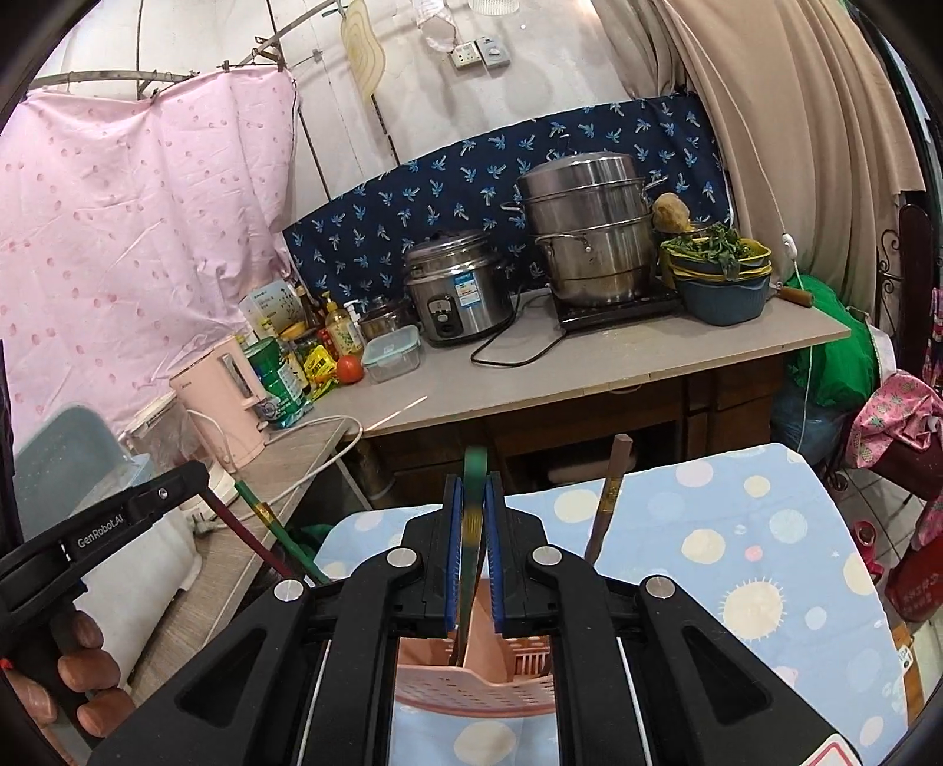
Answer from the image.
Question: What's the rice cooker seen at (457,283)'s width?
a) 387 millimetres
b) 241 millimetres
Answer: b)

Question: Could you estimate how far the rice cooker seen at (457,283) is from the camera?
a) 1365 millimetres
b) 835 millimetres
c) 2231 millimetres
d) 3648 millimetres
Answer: b)

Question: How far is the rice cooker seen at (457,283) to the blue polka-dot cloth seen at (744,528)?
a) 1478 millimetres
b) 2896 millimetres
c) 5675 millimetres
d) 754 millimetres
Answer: d)

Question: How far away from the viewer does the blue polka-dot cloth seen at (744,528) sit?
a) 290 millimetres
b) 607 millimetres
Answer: a)

